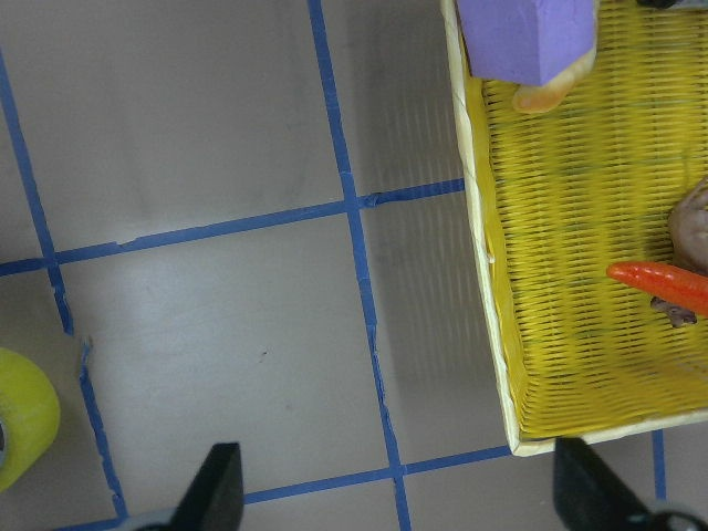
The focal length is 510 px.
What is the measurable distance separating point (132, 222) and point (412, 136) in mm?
227

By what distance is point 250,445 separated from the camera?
437mm

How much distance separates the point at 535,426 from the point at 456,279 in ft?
0.411

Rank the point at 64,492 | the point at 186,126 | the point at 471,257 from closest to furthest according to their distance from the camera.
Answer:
the point at 186,126, the point at 471,257, the point at 64,492

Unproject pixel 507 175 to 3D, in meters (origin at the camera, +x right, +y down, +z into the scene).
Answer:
(0.116, -0.071, 0.393)

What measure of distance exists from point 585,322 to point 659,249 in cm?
8.1

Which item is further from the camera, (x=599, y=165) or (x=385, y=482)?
(x=385, y=482)

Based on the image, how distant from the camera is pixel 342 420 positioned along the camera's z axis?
43.6cm

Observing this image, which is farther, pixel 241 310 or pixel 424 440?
pixel 424 440

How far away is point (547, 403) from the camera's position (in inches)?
15.60

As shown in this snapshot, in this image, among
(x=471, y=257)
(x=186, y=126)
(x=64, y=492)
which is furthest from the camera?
(x=64, y=492)

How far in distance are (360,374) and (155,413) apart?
174 mm

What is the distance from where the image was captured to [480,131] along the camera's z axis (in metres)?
0.363

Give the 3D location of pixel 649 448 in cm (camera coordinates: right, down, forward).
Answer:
(26.1, 16.1, 45.3)

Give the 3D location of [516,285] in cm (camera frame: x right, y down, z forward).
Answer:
(12.7, 1.5, 40.6)

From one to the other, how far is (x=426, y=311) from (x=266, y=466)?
192mm

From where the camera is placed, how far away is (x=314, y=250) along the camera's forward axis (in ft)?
1.338

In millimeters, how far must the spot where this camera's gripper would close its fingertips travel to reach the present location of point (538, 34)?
249

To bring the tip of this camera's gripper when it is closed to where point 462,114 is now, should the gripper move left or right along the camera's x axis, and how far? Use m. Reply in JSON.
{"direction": "right", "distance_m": 0.056}

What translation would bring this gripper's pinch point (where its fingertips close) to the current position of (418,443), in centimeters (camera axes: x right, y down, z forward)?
(4.2, 9.3, 28.2)

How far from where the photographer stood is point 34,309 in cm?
40.9

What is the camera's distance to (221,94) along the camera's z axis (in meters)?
0.384

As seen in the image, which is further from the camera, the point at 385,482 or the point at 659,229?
the point at 385,482

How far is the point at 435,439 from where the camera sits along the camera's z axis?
443 mm

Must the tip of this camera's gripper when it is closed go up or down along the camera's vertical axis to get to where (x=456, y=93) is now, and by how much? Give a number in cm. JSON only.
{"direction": "up", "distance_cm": 16.9}

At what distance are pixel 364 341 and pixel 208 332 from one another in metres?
0.127

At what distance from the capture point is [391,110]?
1.281ft
